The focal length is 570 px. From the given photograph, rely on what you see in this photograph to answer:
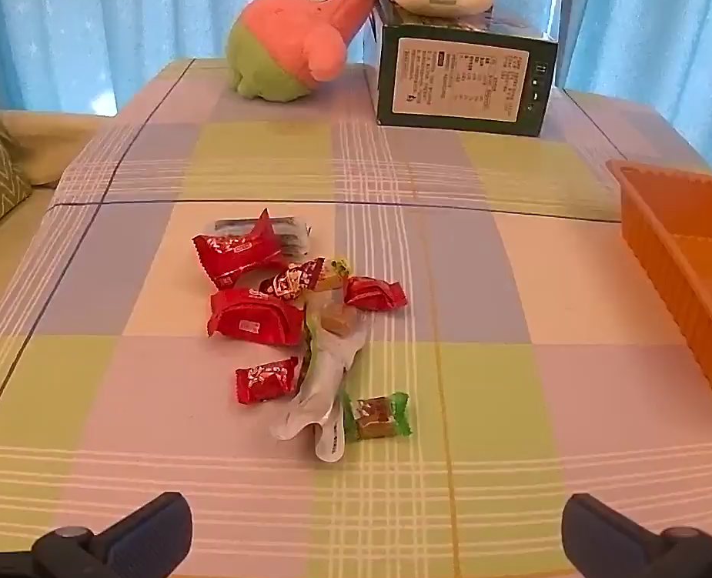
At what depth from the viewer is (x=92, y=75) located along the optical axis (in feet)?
3.834

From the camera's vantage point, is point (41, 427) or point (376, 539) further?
point (41, 427)

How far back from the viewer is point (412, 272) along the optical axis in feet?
1.487

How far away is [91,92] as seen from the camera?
1199mm

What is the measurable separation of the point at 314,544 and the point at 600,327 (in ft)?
0.903

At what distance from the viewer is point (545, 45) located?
1.967ft

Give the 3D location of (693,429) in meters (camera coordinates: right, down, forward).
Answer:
(0.236, 0.093, 0.345)

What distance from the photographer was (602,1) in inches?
32.47

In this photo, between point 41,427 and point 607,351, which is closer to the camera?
point 41,427

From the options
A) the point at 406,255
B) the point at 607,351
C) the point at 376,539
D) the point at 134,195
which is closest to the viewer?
the point at 376,539

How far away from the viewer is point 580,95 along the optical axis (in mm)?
837

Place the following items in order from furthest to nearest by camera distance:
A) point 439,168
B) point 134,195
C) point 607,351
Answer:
point 439,168
point 134,195
point 607,351

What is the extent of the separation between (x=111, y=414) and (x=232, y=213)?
0.227 meters

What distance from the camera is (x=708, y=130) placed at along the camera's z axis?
879 millimetres

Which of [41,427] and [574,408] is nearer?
[41,427]

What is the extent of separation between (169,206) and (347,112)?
27.2cm

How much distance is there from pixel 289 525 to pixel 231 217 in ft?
0.961

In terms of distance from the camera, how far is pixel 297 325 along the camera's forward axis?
383 mm

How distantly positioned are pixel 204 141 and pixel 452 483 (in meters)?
0.459

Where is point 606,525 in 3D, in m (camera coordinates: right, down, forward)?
(0.050, 0.046, 0.101)

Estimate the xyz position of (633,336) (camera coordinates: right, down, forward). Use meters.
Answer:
(0.217, 0.033, 0.413)

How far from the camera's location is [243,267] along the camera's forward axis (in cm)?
40.6

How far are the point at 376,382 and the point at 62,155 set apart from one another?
1044 millimetres
